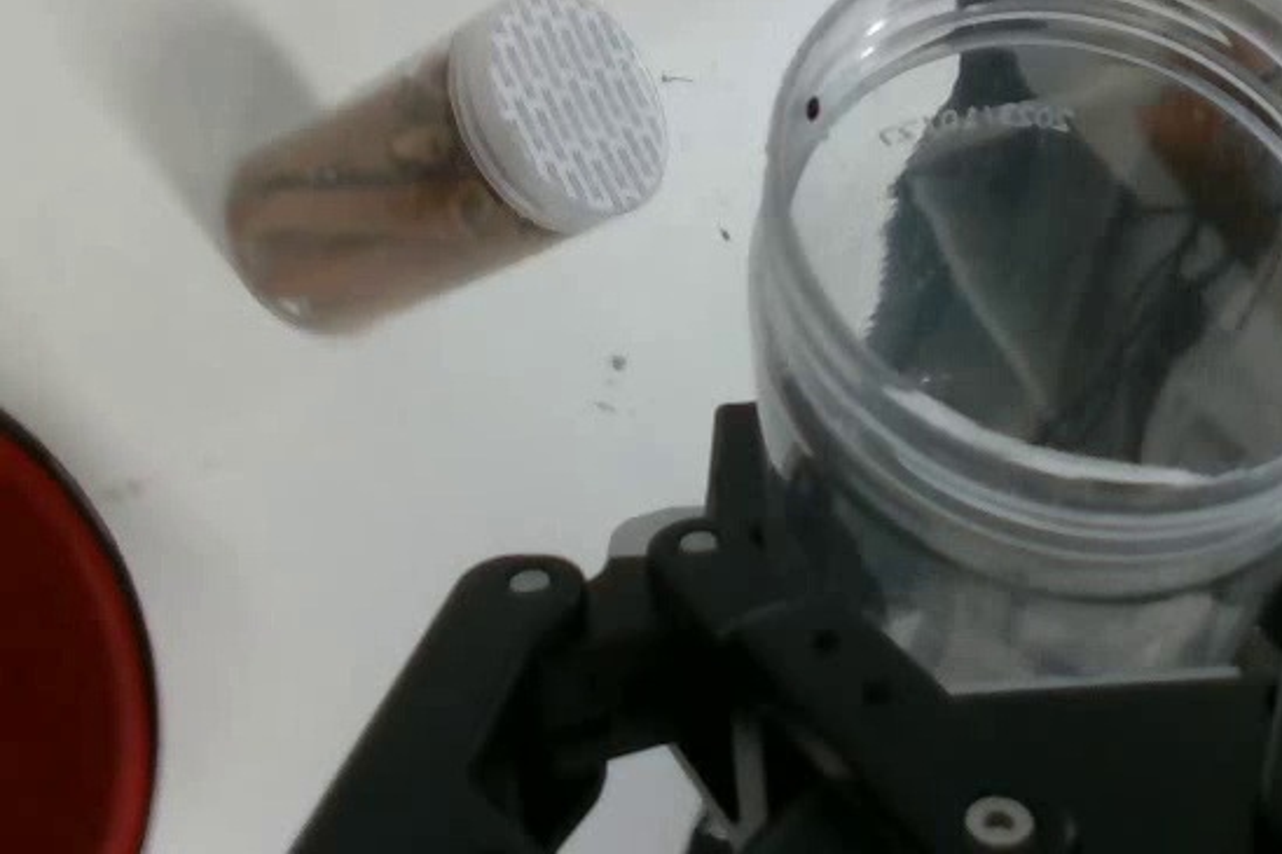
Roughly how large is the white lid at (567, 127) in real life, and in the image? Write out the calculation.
True size: about 6.0 cm
Endpoints: (494, 5), (618, 212)
Size in the image = sqrt((618 - 494)^2 + (212 - 5)^2) = 241 px
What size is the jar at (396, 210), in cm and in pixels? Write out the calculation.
True size: about 13.2 cm
Endpoints: (258, 297), (637, 60)
Size in the image = sqrt((637 - 258)^2 + (297 - 60)^2) = 447 px
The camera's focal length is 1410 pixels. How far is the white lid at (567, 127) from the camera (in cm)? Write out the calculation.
Depth = focal length * true size / size in the image = 1410 * 6.0 / 241 = 35.1 cm
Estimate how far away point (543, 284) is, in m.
0.51
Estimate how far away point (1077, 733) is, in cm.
11.1
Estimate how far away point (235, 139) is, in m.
0.43
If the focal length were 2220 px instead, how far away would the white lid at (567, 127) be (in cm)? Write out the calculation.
Depth = focal length * true size / size in the image = 2220 * 6.0 / 241 = 55.3 cm
